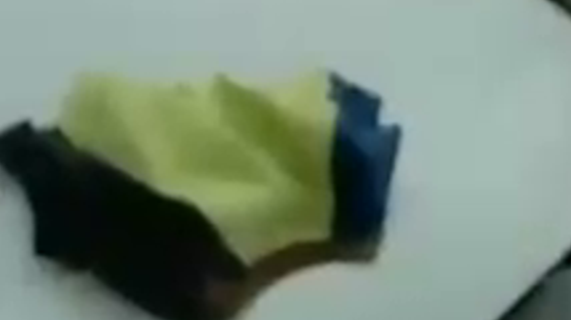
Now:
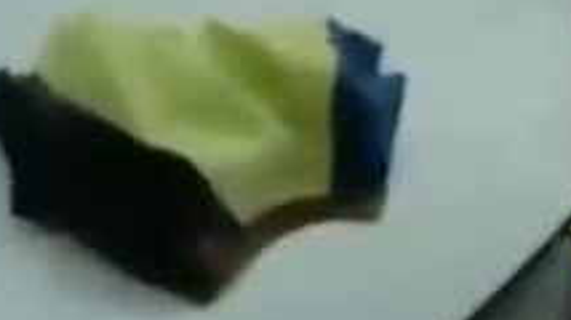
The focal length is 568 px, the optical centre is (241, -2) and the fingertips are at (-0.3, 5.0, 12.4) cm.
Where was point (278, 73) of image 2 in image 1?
[282, 127]
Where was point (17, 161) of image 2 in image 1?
[39, 206]
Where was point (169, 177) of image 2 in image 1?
[180, 222]
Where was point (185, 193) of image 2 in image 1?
[194, 237]
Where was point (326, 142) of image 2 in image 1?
[327, 190]
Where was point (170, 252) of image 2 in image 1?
[180, 291]
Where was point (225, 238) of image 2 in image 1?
[229, 278]
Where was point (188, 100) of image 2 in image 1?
[198, 152]
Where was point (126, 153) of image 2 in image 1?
[141, 201]
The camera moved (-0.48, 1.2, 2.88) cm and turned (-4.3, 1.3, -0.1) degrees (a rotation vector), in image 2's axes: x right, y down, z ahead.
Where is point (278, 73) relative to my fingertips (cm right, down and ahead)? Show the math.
Same point in image 1: (282, 127)
Lens distortion: small
With the camera's turn undone = (282, 127) rotated by (4.3, -1.3, 0.1) degrees = (268, 83)
Shift in x = 268 − 278 = -10 px
Pixels from centre = 268 − 241 = 27 px
Depth = (focal length × move right − pixels from centre × move ahead) / shift = (568 × (-0.48) − 27 × 2.88) / (-10) = (-272.64 − 77.76) / (-10) = -350.4 / (-10) = 35.0 cm
Right of the camera = (x − centre x) × depth / focal length = (278 − 241) × 35.0 / 568 = 2.3 cm
Down from the camera = (y − centre y) × depth / focal length = (73 − (-2)) × 35.0 / 568 = 4.6 cm
From the fingertips = (right, down, depth) − fingertips = (2.3, 4.6, 35.0) − (-0.3, 5.0, 12.4) = (2.6, -0.4, 22.6) cm
Between the fingers? no
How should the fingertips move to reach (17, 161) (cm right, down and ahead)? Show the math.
Same point in image 1: (39, 206)
Lens distortion: significant, but it mostly cancels in the depth
With the camera's turn undone = (39, 206) rotated by (4.3, -1.3, 0.1) degrees = (29, 160)
Shift in x = 29 − 17 = 12 px
Pixels from centre = 29 − 241 = -212 px
Depth = (focal length × move right − pixels from centre × move ahead) / shift = (568 × (-0.48) − (-212) × 2.88) / 12 = (-272.64 − (-610.56)) / 12 = 337.92 / 12 = 28.2 cm
Right of the camera ≈ -12.1 cm
Down from the camera ≈ 8.9 cm
From the fingertips = (right, down, depth) − fingertips = (-12.1, 8.9, 28.2) − (-0.3, 5.0, 12.4) = (-11.8, 3.9, 15.8) cm
Between the fingers? no
